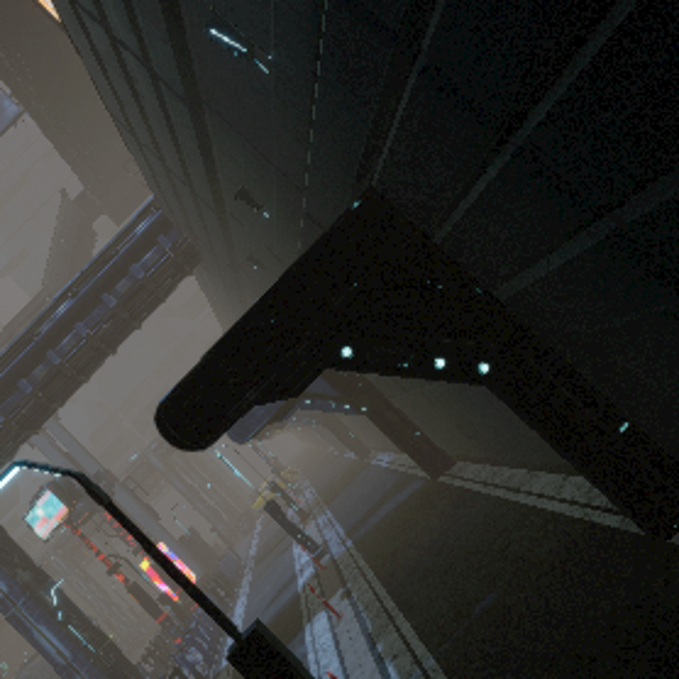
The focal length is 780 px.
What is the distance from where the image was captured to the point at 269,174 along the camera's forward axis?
12.8m

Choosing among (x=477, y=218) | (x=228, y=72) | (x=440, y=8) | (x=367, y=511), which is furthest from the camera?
(x=367, y=511)

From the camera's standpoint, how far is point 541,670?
28.3 ft

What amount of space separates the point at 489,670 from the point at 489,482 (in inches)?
284

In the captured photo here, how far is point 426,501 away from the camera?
1986cm

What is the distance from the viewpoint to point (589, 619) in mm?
8767

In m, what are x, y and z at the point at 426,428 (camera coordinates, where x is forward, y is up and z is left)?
(21.64, -2.47, -2.21)

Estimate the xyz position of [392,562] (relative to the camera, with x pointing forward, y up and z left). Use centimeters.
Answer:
(1755, -501, -108)

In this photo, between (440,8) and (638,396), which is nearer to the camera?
(440,8)

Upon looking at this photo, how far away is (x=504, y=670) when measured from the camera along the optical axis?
927 centimetres

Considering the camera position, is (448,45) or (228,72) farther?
(228,72)

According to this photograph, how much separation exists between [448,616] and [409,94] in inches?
329

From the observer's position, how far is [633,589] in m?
8.59

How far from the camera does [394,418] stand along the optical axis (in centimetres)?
2078

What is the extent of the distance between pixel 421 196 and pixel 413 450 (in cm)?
1346

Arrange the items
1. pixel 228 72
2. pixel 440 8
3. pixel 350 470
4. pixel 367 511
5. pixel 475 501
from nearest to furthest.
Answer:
pixel 440 8, pixel 228 72, pixel 475 501, pixel 367 511, pixel 350 470

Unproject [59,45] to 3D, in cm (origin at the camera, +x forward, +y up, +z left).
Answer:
(3470, 1334, 1281)

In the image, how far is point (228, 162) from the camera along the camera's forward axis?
1425 cm

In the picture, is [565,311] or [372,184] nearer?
[565,311]

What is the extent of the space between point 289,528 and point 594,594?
55.9 feet

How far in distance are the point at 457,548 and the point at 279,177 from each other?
7393 millimetres

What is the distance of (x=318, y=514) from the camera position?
3566cm

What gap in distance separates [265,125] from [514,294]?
14.7ft
